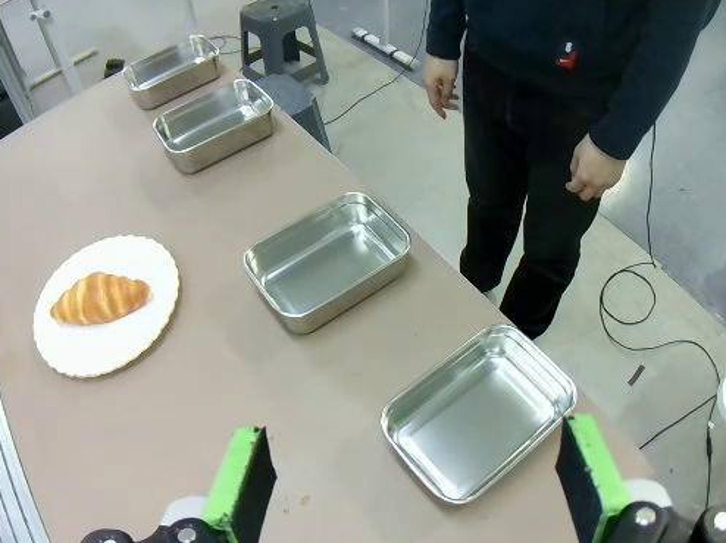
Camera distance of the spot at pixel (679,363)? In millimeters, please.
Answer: It's 1500 mm away.
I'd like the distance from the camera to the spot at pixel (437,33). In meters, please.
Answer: Somewhere near 0.964 m.
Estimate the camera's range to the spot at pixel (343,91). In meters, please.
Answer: Around 2.452 m.
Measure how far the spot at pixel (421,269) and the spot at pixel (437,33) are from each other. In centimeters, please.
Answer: About 55.1 cm.
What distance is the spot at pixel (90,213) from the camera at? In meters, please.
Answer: The depth is 0.777 m.
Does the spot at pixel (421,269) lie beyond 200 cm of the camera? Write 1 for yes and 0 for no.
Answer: 0
